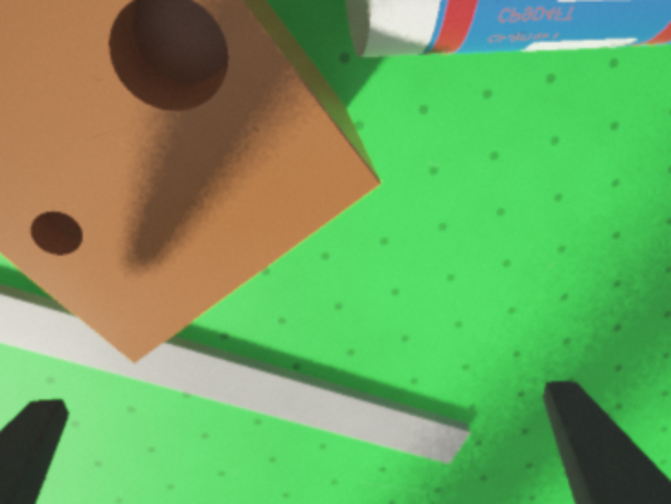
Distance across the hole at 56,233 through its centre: 1.1 cm
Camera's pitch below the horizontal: 63 deg
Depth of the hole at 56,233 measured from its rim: 1.0 cm
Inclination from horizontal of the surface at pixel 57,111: 0 deg
